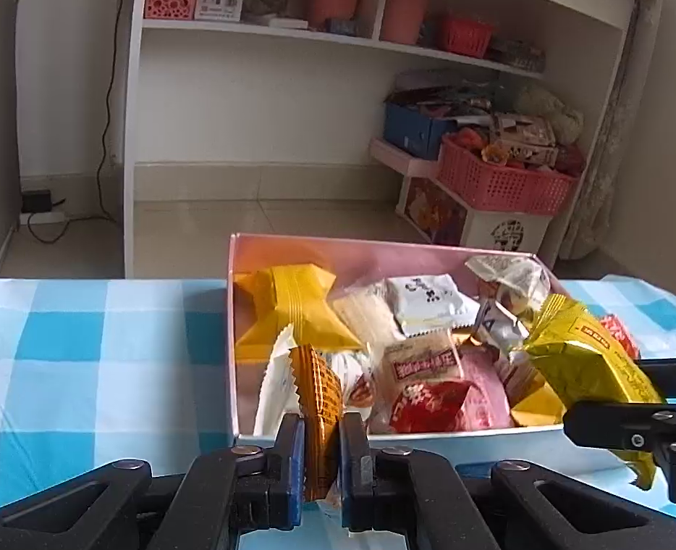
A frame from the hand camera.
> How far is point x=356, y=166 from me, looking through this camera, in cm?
139.0 cm
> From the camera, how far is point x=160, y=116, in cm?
114.3 cm
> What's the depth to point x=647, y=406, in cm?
16.4 cm
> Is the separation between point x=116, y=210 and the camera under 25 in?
no
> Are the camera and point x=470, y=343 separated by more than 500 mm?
no
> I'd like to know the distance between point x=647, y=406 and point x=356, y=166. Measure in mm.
1271 mm
